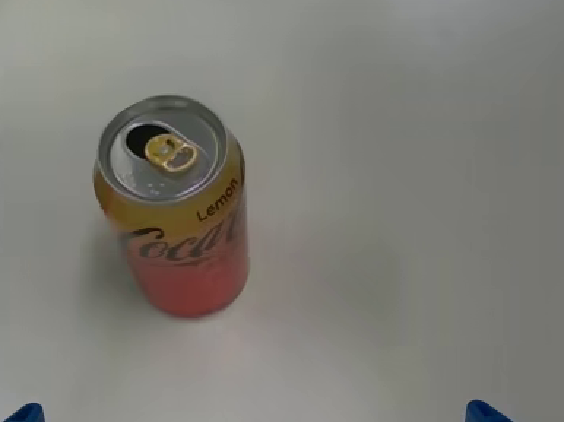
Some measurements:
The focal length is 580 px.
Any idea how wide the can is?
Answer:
6.1 centimeters
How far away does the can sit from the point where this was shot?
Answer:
22.5 centimeters
